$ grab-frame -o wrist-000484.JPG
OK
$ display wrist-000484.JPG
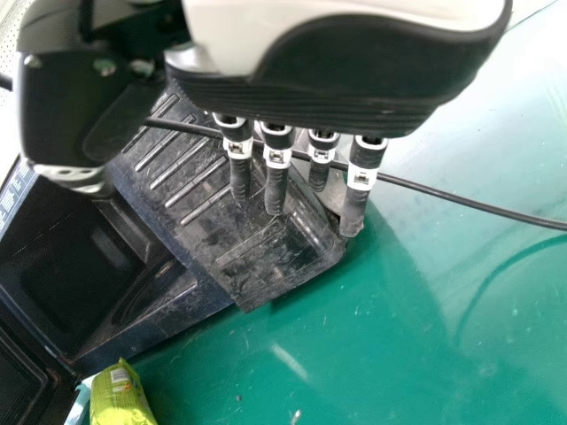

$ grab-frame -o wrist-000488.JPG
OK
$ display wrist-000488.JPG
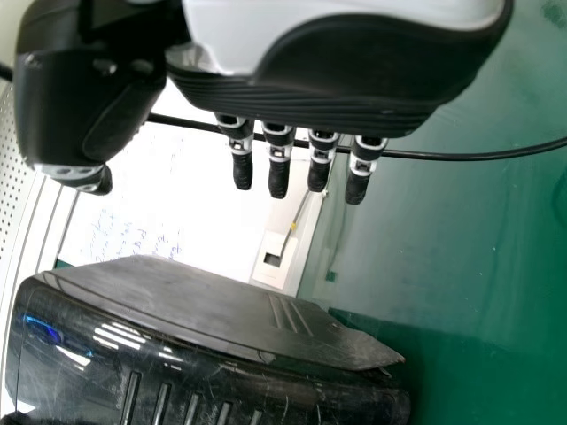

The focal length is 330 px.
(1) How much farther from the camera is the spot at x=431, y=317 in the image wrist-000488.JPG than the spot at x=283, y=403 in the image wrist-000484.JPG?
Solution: 0.04 m
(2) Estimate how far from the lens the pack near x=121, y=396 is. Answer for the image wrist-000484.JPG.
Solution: 0.20 m
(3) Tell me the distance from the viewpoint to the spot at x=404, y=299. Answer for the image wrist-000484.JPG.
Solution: 0.18 m
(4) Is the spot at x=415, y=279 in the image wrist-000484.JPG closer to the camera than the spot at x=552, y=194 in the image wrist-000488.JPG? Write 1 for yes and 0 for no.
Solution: 0
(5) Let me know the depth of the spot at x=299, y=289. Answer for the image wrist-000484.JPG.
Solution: 0.27 m
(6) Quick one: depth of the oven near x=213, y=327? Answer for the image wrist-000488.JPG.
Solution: 0.20 m
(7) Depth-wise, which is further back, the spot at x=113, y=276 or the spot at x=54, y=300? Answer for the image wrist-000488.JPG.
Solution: The spot at x=113, y=276
